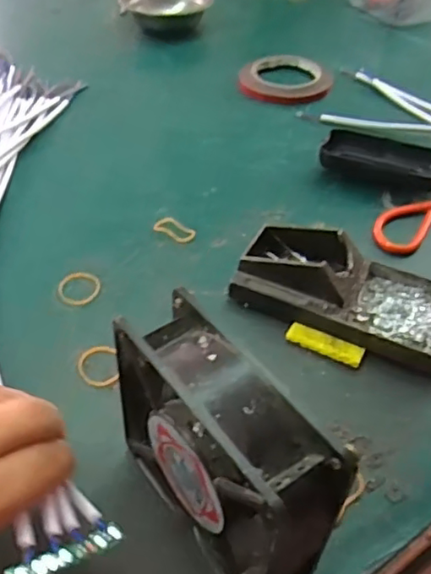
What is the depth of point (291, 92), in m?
0.687
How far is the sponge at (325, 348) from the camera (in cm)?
40.7
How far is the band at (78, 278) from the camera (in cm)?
45.3
